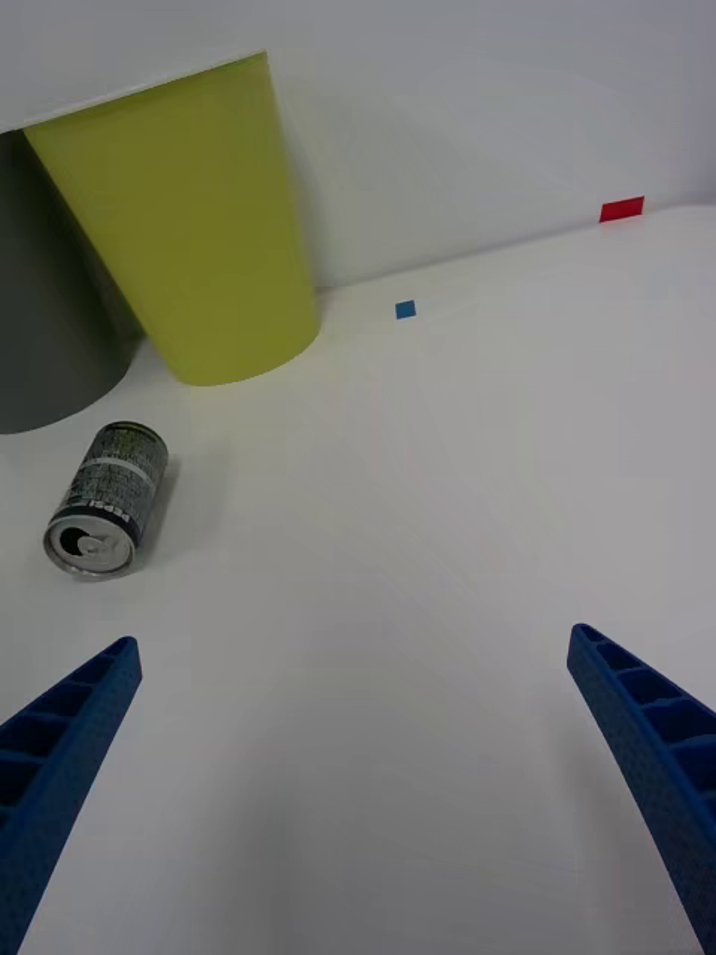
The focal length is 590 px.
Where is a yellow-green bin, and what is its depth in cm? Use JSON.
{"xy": [196, 240], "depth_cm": 44.5}
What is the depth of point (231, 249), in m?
0.458
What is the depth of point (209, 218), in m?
0.437
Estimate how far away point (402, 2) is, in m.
0.505
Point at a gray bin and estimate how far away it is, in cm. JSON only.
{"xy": [45, 314], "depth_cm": 50.9}
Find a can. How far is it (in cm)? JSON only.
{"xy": [106, 499], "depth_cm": 34.5}
